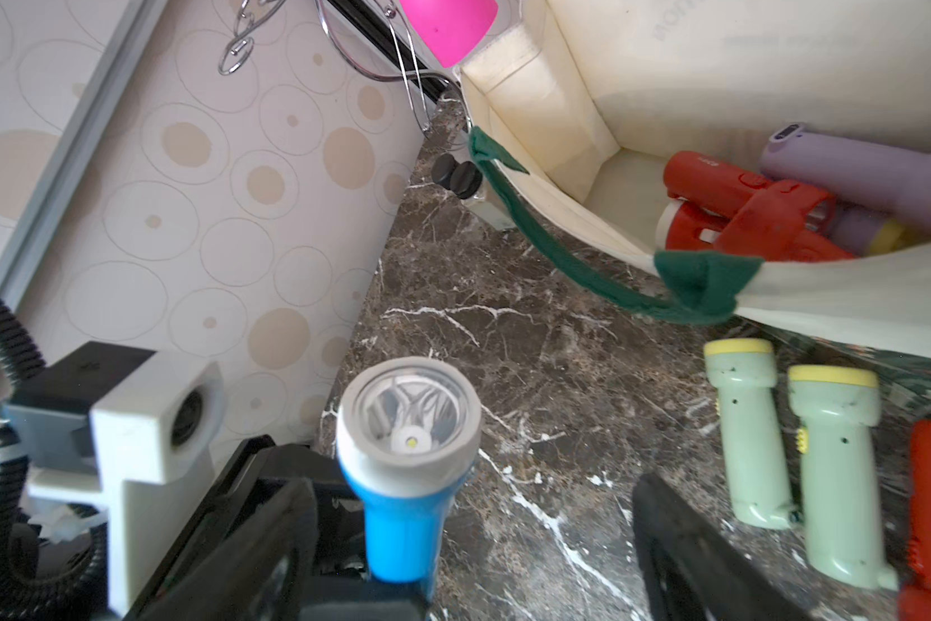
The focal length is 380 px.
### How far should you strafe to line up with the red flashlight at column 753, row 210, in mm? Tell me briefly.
178 millimetres right or so.

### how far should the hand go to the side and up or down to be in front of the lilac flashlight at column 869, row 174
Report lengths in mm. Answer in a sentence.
Jog 257 millimetres right and 37 millimetres up.

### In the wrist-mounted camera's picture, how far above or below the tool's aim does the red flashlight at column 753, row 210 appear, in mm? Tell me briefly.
18 millimetres up relative to the gripper axis.

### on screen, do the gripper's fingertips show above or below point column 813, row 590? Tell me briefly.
The gripper's fingertips appear above point column 813, row 590 in the photo.

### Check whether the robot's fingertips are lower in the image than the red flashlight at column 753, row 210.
Yes.

